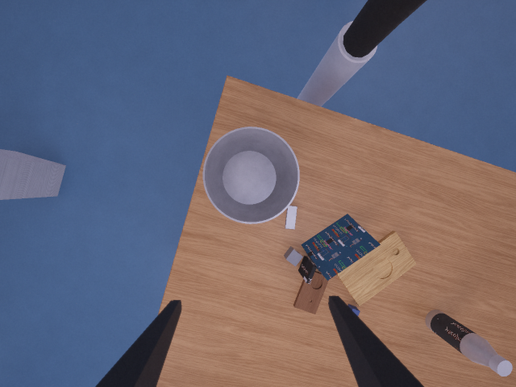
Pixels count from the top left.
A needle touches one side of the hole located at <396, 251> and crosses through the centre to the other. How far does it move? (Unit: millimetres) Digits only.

17

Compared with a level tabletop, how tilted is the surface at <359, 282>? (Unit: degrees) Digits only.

0

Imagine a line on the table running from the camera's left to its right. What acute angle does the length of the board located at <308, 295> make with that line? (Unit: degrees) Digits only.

69

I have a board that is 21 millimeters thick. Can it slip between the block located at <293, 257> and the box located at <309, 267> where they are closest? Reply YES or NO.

NO

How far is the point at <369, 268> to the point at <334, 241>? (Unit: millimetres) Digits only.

118

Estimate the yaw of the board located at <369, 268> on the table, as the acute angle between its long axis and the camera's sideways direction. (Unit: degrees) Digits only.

35

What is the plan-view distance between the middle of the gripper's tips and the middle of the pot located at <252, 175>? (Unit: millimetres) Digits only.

73

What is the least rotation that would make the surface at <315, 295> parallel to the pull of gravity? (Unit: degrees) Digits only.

89

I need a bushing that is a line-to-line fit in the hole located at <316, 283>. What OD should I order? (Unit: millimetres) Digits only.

26

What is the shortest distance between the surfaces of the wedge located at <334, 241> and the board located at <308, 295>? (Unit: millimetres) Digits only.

8

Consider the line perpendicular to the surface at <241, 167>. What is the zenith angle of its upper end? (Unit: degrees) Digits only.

0

